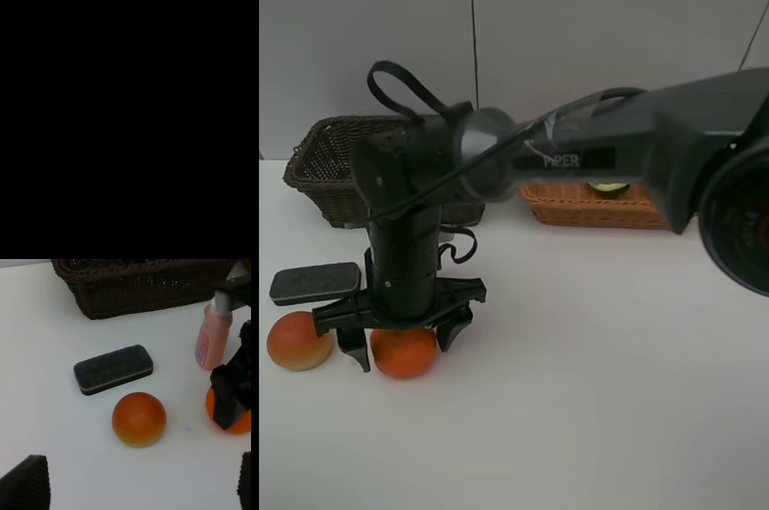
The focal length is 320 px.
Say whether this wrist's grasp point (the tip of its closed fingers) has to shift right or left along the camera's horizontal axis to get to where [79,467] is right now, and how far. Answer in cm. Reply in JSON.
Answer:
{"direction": "left", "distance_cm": 6.2}

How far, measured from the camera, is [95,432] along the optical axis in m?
0.414

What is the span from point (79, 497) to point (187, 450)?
142mm

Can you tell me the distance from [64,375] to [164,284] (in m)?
0.211

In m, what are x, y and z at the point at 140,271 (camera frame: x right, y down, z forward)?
(0.022, -0.163, 0.461)

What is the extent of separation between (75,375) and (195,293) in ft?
0.829

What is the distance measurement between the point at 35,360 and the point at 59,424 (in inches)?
4.84

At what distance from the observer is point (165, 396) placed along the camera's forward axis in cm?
45.0

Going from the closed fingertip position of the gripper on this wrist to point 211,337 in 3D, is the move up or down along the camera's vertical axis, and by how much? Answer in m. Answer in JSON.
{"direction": "up", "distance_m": 0.093}

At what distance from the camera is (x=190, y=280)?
1.670ft

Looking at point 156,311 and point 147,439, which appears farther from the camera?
point 156,311

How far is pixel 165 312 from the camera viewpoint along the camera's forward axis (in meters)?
0.562

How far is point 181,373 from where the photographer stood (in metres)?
0.475

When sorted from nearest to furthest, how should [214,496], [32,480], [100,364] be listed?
[32,480] < [214,496] < [100,364]

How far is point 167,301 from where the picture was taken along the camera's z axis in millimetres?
540

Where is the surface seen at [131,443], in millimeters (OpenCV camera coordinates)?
(7, 72, 386)

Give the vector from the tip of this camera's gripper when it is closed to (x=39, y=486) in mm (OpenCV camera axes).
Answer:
(-37, 5, -11)

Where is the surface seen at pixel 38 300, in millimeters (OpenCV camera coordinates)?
(-156, -150, 578)

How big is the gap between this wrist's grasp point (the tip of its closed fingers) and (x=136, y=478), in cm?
26.5

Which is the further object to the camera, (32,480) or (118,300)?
(118,300)

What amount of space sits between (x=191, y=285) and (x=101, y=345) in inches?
7.02

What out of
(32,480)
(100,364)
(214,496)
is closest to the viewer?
(32,480)

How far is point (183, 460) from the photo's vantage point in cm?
38.9

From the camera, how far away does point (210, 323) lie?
0.406 m

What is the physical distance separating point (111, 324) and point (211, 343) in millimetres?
186

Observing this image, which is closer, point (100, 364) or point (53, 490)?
point (53, 490)

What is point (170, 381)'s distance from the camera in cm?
46.7
